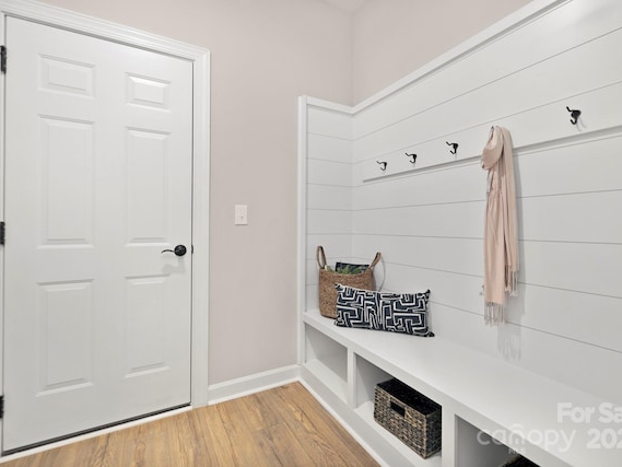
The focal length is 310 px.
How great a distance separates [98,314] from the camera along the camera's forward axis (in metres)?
1.65

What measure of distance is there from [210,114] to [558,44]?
1.71 meters

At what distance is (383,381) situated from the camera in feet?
5.56

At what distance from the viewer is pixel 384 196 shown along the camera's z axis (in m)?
2.07

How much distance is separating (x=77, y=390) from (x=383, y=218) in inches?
76.4

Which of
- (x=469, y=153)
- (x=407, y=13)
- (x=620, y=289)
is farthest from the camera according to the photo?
(x=407, y=13)

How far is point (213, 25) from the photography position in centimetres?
191

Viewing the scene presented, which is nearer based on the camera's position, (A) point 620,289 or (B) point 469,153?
(A) point 620,289

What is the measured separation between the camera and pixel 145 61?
174cm

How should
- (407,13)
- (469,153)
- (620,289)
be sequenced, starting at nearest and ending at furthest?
(620,289), (469,153), (407,13)

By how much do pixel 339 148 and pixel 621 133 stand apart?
5.19 feet

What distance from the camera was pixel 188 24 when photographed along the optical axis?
184 cm

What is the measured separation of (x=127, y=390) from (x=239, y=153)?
1478 mm

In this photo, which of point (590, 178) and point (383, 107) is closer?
point (590, 178)

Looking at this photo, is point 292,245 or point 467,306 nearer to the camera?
point 467,306

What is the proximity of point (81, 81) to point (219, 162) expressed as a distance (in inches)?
29.4

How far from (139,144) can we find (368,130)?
1.45 metres

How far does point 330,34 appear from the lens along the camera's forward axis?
2340mm

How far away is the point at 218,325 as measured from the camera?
1941 mm

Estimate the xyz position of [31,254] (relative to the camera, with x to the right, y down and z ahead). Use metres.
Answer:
(-1.32, 0.10, 1.52)

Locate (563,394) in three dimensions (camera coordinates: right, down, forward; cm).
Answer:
(91, 58, 110)

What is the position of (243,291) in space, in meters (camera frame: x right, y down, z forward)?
(-0.43, 0.37, 2.02)

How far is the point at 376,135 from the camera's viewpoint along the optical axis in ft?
7.02
